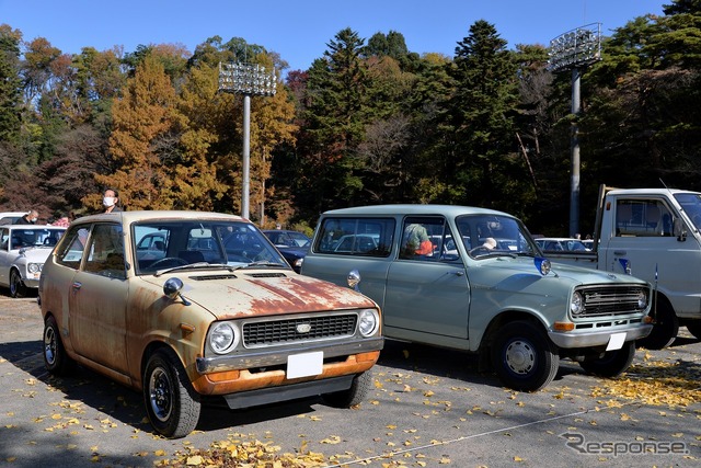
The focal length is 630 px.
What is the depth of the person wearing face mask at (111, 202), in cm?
941.4
